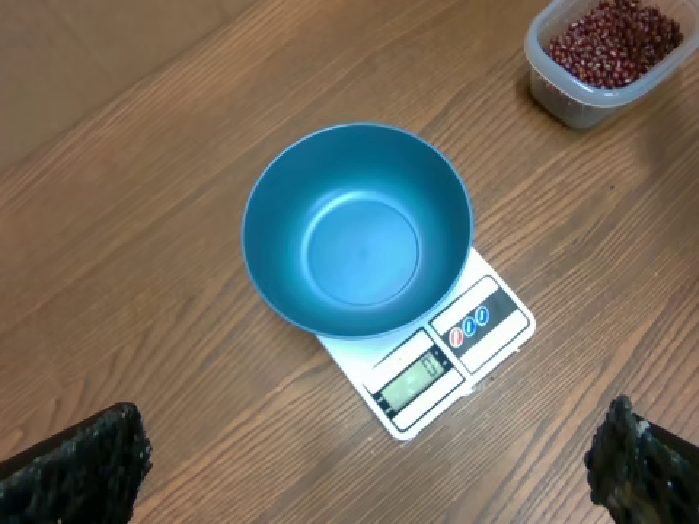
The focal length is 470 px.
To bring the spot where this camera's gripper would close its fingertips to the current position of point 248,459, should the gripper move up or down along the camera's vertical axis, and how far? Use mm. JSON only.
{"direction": "down", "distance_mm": 129}

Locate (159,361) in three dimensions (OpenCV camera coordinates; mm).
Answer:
(-169, 89, 432)

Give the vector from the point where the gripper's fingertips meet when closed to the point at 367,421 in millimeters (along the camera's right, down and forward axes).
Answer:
(11, 98, 297)

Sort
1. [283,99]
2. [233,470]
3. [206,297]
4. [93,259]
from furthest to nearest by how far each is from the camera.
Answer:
[283,99], [93,259], [206,297], [233,470]

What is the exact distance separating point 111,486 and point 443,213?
0.324m

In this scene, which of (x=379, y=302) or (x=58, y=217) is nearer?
(x=379, y=302)

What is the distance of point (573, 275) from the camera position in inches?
16.10

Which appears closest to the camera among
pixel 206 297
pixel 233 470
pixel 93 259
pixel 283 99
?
pixel 233 470

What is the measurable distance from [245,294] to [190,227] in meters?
0.093

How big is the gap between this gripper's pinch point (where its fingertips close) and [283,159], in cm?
29.7

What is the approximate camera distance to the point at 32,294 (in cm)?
47.1

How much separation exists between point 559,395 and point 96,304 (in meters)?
0.425

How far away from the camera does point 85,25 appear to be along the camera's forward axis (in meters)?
0.469

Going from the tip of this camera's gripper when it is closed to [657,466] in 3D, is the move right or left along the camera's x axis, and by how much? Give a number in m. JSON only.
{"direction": "right", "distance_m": 0.045}

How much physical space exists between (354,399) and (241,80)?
36.1 centimetres

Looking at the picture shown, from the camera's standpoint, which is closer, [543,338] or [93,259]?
[543,338]

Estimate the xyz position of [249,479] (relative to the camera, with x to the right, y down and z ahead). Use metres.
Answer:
(-0.081, 0.178, 0.389)

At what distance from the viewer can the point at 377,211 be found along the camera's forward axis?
0.415 meters

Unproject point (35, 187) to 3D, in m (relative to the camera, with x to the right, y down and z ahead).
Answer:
(-0.328, -0.079, 0.512)

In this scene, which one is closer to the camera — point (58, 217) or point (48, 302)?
point (48, 302)

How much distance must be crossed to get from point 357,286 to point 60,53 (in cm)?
37.2

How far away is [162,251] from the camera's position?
1.538 feet

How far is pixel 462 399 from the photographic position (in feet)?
1.273

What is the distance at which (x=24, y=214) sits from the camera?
0.503 meters

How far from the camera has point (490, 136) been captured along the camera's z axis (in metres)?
0.465

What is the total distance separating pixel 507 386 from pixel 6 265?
19.34 inches

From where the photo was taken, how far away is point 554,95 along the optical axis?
1.380ft
